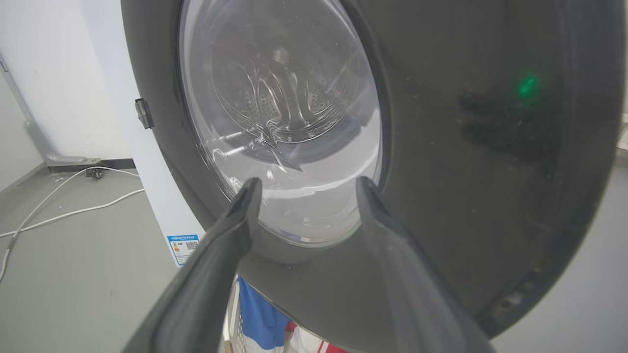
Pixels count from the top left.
1. Is the spot at 160,169 less than 80cm away from where the picture was taken? Write 1 for yes and 0 for no.
1
2. Is the camera closer to the spot at 186,230 than to the spot at 62,59? Write 1 for yes and 0 for no.
1
3. i need the depth for the spot at 76,253
About 67.4cm from the camera.
4. How far from the camera would you say the spot at 142,137 is?
Estimated at 42.1cm.
